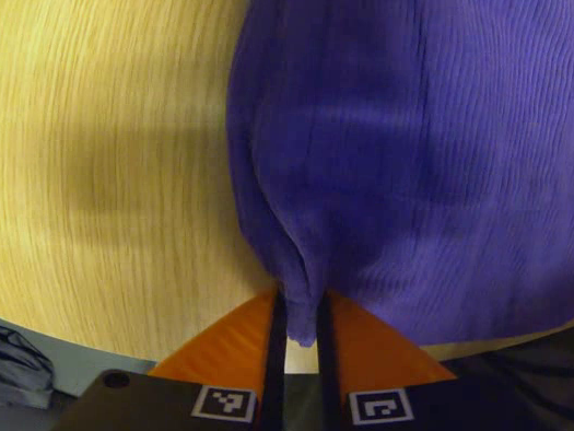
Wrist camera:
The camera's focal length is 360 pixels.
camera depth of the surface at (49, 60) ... 101 mm
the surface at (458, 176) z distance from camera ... 116 mm
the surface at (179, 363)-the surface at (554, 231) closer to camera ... The surface at (179, 363)
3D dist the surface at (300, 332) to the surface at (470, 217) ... 82 mm
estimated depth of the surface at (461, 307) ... 139 mm
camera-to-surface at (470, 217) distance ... 123 mm
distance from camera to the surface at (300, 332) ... 130 mm
